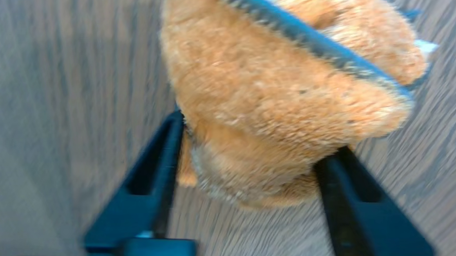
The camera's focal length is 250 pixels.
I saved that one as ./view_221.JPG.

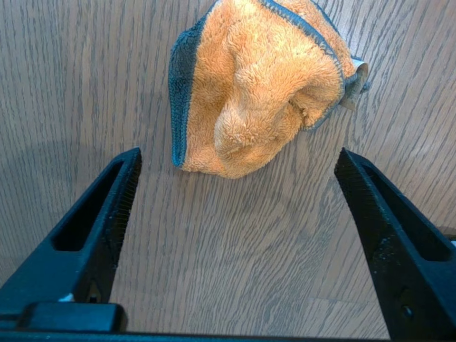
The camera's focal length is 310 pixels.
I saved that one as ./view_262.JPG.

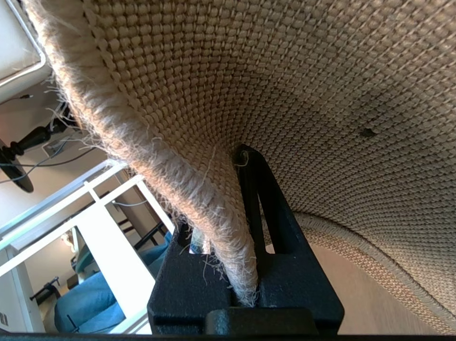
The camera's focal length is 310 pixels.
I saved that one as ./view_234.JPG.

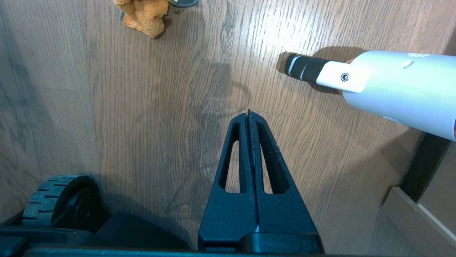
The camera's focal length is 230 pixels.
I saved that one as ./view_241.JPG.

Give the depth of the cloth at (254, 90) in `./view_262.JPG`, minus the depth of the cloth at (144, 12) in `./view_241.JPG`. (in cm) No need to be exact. -14 centimetres.
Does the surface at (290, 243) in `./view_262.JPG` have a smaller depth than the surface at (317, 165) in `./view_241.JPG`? Yep.
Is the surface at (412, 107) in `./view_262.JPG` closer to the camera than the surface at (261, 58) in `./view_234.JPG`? Nope.
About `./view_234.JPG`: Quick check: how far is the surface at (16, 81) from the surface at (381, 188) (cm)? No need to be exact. About 121 centimetres.
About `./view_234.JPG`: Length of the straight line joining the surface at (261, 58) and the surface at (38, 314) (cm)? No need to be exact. About 122 centimetres.
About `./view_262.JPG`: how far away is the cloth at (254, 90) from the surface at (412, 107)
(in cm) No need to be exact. About 13 centimetres.
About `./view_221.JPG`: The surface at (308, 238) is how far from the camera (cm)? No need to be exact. About 18 centimetres.
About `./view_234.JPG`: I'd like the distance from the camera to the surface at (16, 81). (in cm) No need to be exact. About 99 centimetres.
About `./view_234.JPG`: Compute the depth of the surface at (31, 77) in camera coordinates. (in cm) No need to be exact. About 101 centimetres.
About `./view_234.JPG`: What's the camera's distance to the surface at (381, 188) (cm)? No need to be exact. About 16 centimetres.
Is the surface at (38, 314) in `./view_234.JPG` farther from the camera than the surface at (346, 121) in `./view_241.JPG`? Yep.
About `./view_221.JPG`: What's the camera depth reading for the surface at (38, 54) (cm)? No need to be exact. About 11 centimetres.
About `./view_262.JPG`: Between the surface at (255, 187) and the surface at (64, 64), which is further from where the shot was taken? The surface at (255, 187).
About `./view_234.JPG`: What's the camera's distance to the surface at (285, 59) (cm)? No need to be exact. About 13 centimetres.
